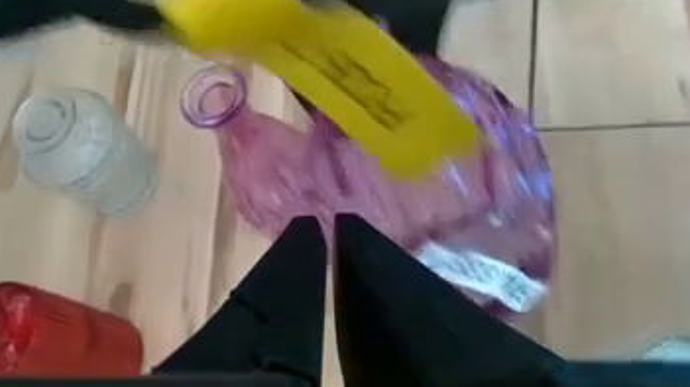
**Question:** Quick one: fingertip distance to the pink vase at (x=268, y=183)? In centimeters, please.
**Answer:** Something like 27 cm.

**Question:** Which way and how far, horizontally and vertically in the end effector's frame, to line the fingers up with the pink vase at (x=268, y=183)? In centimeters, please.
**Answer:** It's 1 cm to the left and 10 cm down.

